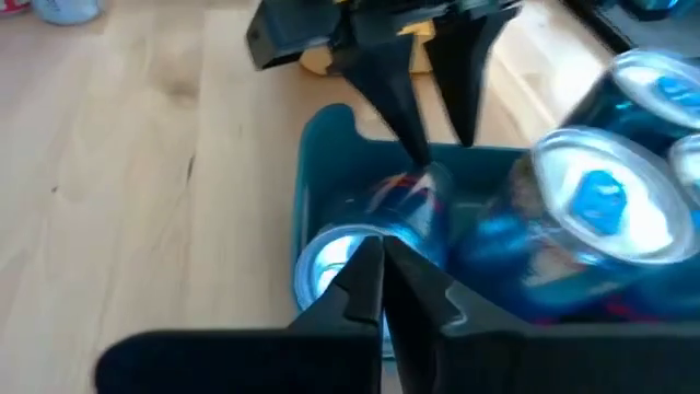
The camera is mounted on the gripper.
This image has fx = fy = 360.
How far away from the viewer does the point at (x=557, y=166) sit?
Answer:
11.6 cm
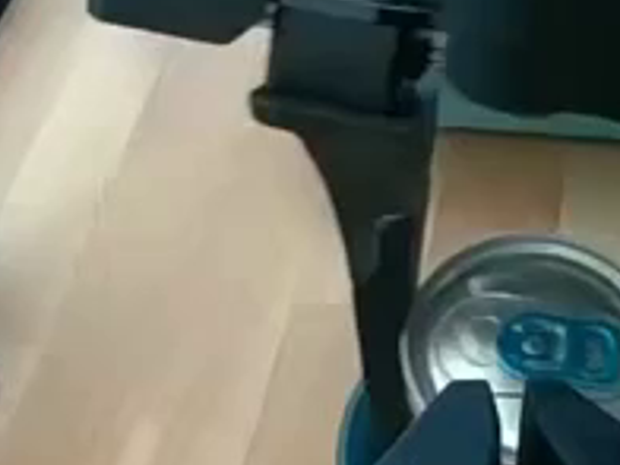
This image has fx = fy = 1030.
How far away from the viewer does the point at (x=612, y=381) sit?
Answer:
19.6 cm
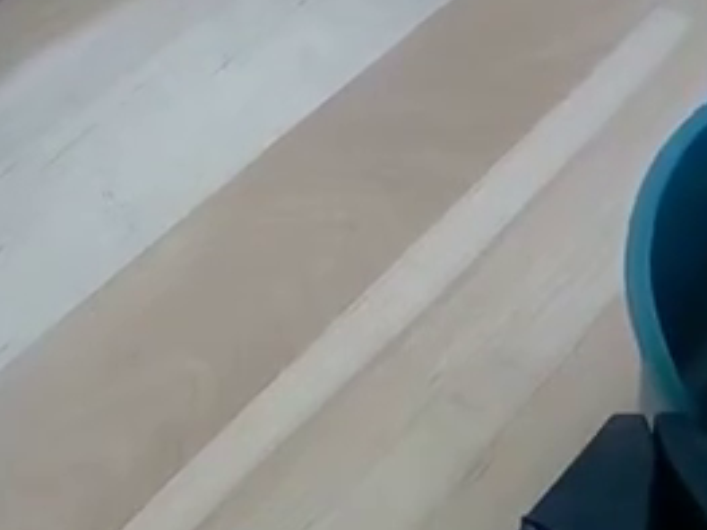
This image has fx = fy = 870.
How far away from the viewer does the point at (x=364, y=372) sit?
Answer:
19.6 cm
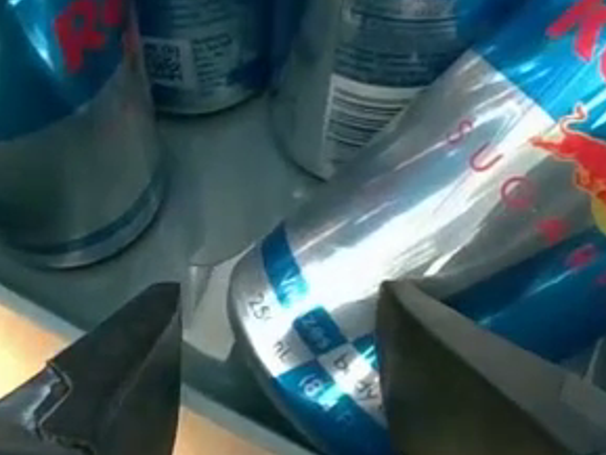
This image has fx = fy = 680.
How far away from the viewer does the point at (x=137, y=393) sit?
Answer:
7.1 cm
